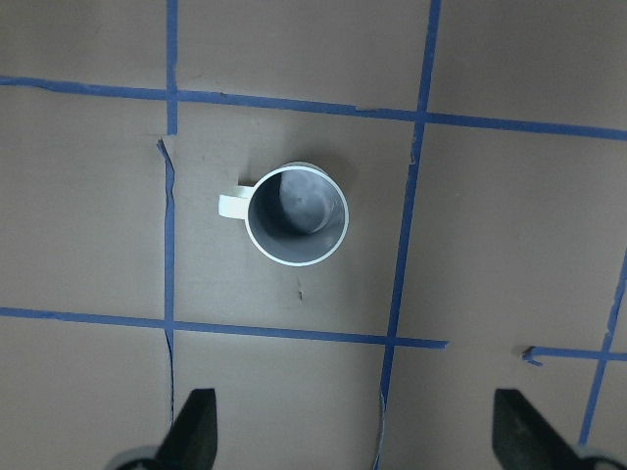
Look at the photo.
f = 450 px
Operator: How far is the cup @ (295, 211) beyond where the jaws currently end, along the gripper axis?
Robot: 31.0 cm more.
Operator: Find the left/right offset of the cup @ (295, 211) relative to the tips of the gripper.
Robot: Looks like 3.6 cm left.
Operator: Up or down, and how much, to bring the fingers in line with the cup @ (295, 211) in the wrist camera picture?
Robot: Offset is 4.9 cm up.
